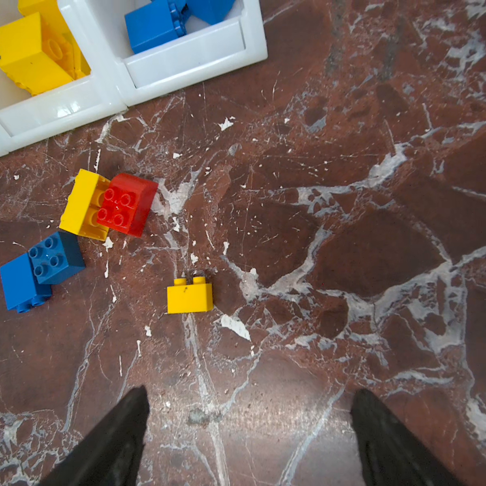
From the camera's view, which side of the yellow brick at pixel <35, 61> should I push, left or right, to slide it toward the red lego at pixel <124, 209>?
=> left
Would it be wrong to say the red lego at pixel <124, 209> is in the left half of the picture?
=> no
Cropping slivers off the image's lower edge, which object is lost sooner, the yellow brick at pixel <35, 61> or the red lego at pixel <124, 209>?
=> the red lego
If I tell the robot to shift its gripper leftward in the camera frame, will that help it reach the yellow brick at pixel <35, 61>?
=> yes
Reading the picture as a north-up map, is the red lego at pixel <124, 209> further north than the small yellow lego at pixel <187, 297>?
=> yes
